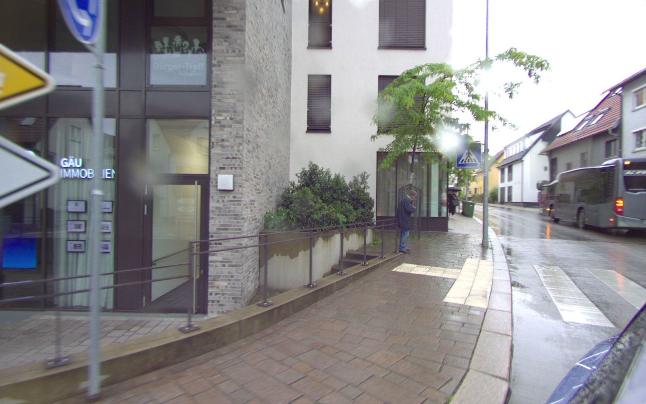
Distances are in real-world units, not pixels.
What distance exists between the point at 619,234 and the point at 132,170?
55.8 feet

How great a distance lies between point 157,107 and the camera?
6255 millimetres

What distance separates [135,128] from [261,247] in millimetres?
3453

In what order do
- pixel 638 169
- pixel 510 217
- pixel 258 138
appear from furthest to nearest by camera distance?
pixel 510 217 → pixel 638 169 → pixel 258 138

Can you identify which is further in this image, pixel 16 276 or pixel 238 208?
pixel 16 276

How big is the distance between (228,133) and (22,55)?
3.93 meters

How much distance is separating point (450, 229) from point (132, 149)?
12437 millimetres

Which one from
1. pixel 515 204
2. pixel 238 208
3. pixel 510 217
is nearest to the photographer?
pixel 238 208

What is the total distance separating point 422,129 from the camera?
11300 millimetres

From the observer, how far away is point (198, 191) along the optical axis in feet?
19.6

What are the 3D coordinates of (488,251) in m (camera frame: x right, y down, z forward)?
(5.11, 1.57, 10.10)

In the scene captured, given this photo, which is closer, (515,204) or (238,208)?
(238,208)

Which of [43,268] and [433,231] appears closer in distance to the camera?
[43,268]

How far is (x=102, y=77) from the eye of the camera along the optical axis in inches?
97.8

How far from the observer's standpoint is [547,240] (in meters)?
11.7

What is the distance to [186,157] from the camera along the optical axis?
827cm

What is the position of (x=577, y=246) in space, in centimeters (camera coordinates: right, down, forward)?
(802, 144, 1033)

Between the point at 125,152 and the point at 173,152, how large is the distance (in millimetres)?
1334

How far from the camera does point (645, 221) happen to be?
12.7m

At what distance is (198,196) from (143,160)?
131 cm

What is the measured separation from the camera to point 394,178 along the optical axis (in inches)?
574

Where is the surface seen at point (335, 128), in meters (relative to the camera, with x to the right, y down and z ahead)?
(0.70, -2.85, 14.11)

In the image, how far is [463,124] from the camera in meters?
10.2
